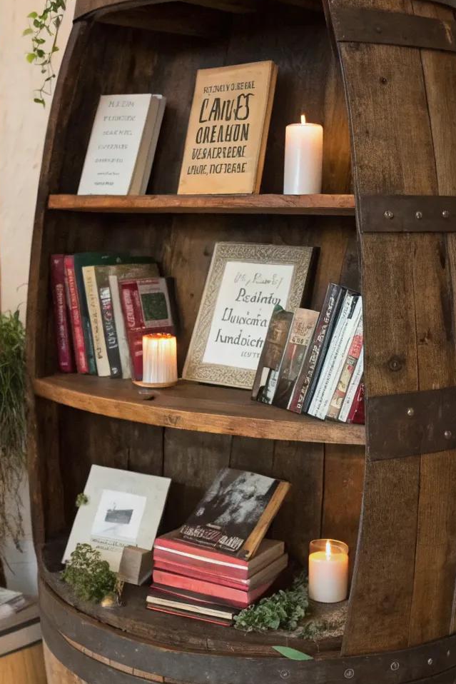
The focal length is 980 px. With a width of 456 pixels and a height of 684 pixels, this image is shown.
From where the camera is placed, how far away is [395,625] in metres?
1.69

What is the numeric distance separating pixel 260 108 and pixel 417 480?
0.80 metres

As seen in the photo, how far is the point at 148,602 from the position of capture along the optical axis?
187 cm

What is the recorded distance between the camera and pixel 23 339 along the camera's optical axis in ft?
7.60

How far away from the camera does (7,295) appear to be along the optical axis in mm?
2629

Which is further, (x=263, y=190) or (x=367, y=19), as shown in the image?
(x=263, y=190)

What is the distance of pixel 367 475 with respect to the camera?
5.27ft

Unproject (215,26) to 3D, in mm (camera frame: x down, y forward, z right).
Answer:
(-674, 2125, -28)

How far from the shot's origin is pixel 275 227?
6.91ft

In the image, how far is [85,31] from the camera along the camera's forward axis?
1994 millimetres

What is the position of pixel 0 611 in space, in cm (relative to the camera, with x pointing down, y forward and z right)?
(62, 222, -52)

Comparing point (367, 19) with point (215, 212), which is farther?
point (215, 212)

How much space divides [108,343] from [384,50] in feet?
2.82

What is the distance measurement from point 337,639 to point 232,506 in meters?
0.36

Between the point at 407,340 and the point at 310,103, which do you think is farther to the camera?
the point at 310,103

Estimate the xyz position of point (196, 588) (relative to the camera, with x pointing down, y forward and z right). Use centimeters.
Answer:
(48, 187, -6)

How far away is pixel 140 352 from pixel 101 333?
4.0 inches

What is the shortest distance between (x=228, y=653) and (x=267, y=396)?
0.48 meters

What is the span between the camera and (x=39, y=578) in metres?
2.06

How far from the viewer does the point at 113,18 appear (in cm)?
200

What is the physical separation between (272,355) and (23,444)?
30.4 inches
